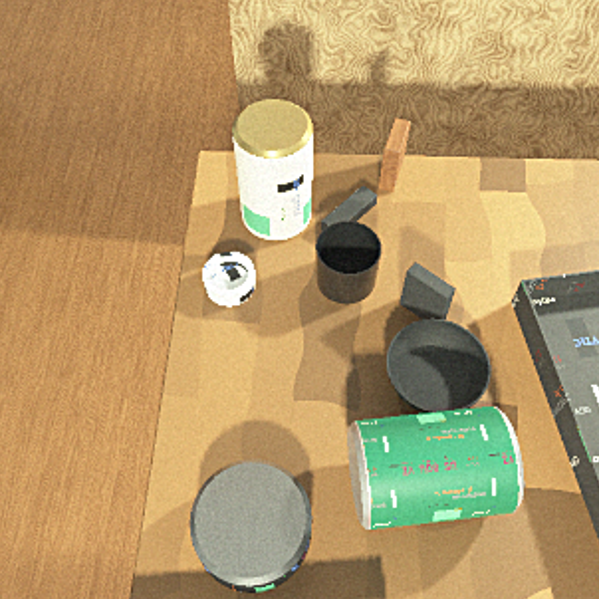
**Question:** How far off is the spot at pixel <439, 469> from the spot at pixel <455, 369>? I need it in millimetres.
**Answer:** About 129mm.

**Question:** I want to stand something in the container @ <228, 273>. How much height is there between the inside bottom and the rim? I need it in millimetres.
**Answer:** About 14mm.

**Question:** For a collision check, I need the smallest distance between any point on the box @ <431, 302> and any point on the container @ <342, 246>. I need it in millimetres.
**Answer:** About 25mm.

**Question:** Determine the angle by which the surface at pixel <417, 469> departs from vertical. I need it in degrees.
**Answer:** About 72°.

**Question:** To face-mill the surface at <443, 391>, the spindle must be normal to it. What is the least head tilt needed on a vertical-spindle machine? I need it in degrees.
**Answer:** About 0°.

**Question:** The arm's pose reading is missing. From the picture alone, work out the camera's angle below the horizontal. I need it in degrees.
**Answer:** About 59°.

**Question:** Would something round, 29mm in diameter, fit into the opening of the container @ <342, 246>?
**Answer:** Yep.

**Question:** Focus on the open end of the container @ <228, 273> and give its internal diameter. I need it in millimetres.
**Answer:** About 35mm.

